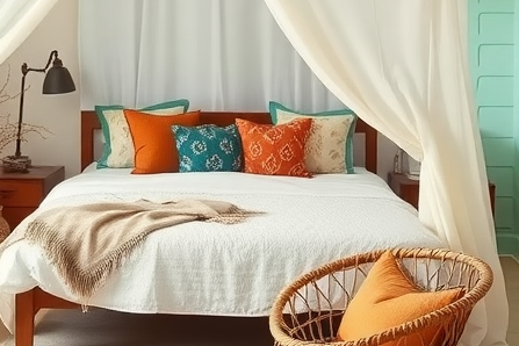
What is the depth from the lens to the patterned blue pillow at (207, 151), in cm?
544.5
